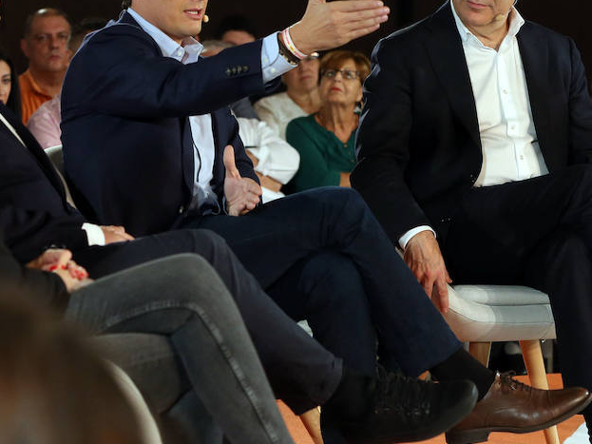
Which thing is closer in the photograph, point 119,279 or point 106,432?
point 106,432

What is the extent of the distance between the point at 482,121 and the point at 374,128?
32 centimetres

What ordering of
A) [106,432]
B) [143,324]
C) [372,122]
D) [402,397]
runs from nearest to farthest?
[106,432], [143,324], [402,397], [372,122]

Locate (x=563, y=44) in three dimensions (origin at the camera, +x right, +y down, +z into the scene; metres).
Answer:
(0.69, -0.46, 6.82)

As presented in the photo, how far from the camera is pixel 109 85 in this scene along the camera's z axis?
5206 millimetres

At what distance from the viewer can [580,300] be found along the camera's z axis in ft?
19.2

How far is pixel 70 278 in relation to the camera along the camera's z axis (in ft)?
13.3

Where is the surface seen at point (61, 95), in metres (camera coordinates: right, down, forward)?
(-0.47, -0.25, 5.31)

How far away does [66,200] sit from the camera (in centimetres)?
471

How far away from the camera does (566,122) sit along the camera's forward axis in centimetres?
671

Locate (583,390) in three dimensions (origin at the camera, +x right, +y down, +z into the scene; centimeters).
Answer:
(59, 35, 548)

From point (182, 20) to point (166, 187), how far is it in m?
0.45

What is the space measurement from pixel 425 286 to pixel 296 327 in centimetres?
159

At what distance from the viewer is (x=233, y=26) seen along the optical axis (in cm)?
1207

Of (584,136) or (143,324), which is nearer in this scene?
(143,324)

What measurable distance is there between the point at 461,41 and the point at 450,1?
0.17 meters

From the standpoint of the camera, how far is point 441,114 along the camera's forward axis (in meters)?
6.49

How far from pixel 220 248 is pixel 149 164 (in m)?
1.03

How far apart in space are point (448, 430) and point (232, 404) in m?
1.28

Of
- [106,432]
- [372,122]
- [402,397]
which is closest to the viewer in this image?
[106,432]

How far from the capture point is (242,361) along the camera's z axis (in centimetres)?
378

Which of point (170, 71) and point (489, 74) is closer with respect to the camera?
point (170, 71)

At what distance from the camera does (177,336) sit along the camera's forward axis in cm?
382
